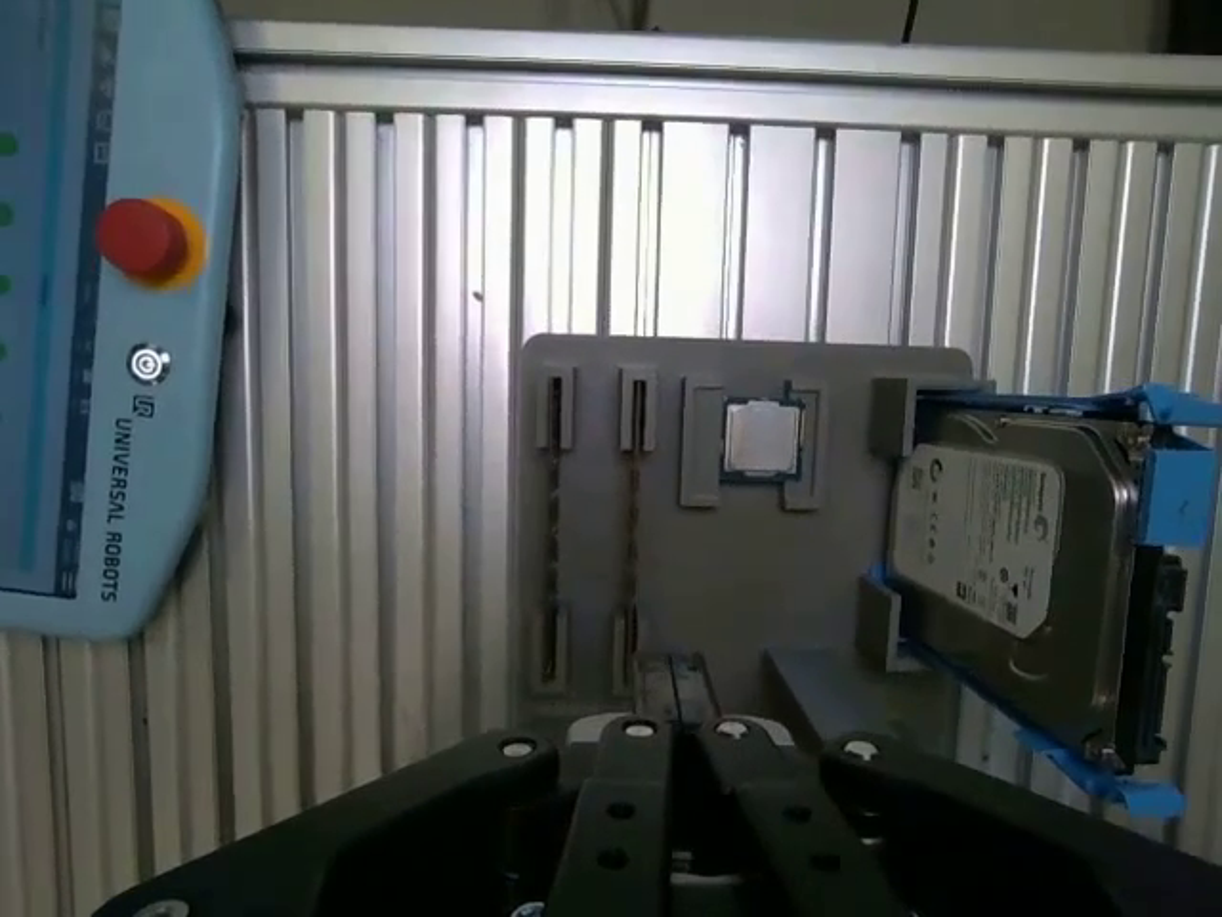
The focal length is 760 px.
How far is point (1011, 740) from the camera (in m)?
0.374
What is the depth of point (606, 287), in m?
0.344
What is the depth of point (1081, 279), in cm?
34.9
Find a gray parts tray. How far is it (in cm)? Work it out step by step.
Location: (707, 488)
Edge pixels: (518, 529), (885, 535)
Apparent size = √((885 − 518)² + (535 − 529)²) = 367 px
Physical size ≈ 17.1 cm
Distance from the camera = focal length × physical size / apparent size = 760 × 17.1 / 367 = 35.4 cm
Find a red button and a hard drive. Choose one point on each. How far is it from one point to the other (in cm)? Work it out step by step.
Red button: pixel (142, 237), depth ≈ 28.5 cm
Hard drive: pixel (1033, 591), depth ≈ 24.2 cm
Gap across the image ≈ 34.0 cm
Depth gap = 28.5 − 24.2 = 4.3 cm
Straight-line distance = √(gap across the image² + depth gap²) = √(34.0² + 4.3²) = 34.3 cm
